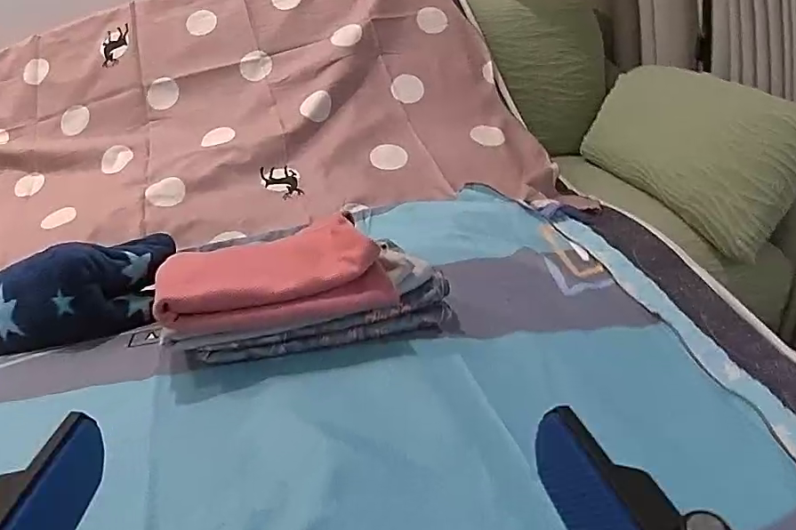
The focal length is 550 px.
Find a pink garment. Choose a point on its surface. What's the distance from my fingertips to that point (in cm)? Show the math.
Where the fingertips would meet: at (328, 412), depth ≈ 12.9 cm
Pink garment: at (309, 263), depth ≈ 45.2 cm
Forward = object depth - fingertip depth = 45.2 - 12.9 = 32.3 cm
Right of the fingertips ≈ -1.4 cm
Down from the fingertips ≈ -3.5 cm
Distance = √(forward² + right² + down²) = √(32.3² + (-1.4)² + (-3.5)²) = 32.5 cm
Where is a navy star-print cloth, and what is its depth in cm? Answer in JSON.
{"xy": [76, 291], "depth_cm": 48.7}
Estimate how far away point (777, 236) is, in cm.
71.5
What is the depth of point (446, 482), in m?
0.302
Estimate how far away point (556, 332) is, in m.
0.460
